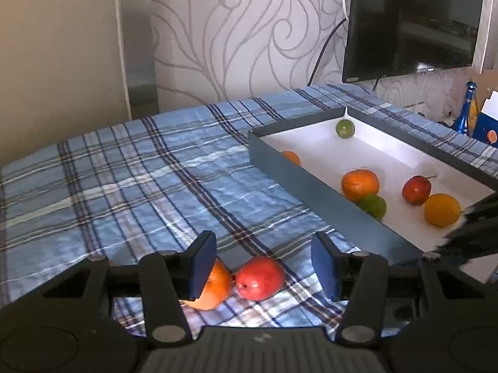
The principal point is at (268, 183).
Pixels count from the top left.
Q1. Can you work out the 3D position of the red apple relative to the camera? Please use x right, y down, z forward and give the numbers in centimeters.
A1. -0.2, 7.9, 21.3

